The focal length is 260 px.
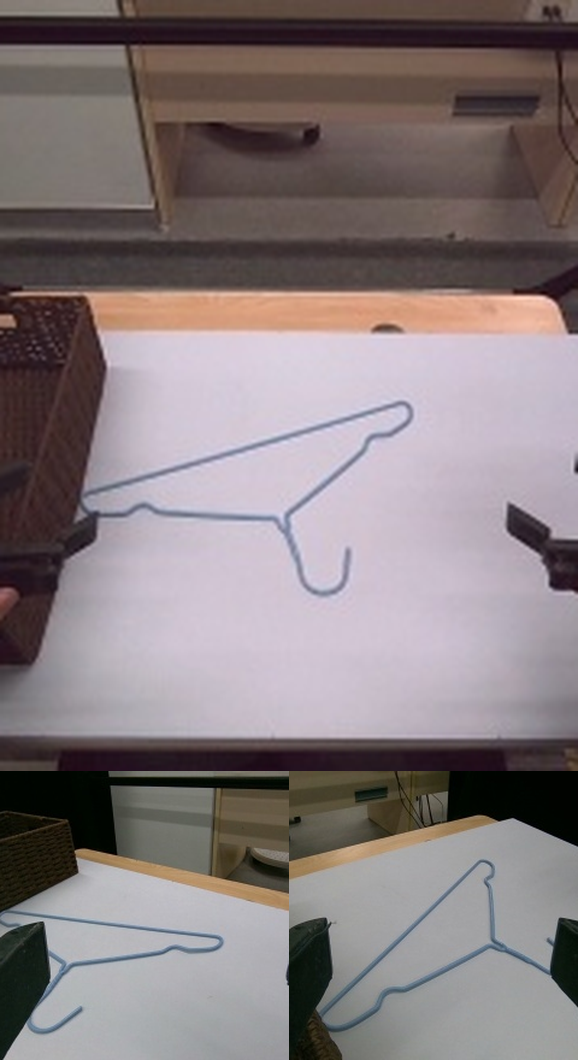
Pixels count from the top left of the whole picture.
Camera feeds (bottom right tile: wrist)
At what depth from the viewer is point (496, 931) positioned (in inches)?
14.19

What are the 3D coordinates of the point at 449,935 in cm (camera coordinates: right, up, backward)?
(2.1, -2.6, -34.6)

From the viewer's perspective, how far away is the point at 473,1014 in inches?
10.38

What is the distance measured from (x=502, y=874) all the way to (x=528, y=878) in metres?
0.044

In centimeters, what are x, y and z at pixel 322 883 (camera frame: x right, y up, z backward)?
(-17.8, 5.1, -40.6)

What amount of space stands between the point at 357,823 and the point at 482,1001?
6.734 feet

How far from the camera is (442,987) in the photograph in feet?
0.934

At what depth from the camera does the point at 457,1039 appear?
24.3 cm

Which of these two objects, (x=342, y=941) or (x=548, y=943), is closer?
(x=342, y=941)

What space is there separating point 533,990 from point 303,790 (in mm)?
1398

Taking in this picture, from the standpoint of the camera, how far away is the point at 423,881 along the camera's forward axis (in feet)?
1.431

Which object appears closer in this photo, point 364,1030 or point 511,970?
point 364,1030

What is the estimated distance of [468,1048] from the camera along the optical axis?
0.238 metres

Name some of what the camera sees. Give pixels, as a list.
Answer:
- hanger [442, 946]

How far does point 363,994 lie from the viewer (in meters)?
0.267

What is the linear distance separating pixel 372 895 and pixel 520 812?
0.867m

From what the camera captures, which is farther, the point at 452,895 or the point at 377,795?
the point at 377,795

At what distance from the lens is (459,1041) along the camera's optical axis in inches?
9.52
